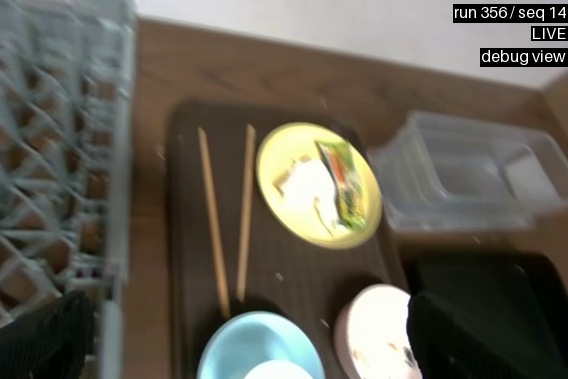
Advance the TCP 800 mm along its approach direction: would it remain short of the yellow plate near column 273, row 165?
no
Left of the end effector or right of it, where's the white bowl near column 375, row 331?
Looks like right.
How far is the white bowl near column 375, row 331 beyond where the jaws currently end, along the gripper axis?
Still 215 mm.
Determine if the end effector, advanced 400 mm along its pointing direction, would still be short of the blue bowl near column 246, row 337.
no
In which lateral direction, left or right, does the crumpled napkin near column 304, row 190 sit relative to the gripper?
Right, no doubt.
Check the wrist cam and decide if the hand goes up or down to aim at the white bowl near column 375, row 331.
The gripper should go down.
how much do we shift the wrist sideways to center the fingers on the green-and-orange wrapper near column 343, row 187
Around 133 mm to the right.
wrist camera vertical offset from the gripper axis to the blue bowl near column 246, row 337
Should be 212 mm down.
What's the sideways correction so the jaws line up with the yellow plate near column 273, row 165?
Estimate: 34 mm to the right.
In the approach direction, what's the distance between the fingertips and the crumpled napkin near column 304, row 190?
352 mm or so.
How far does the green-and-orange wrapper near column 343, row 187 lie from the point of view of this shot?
Estimated at 477 mm.
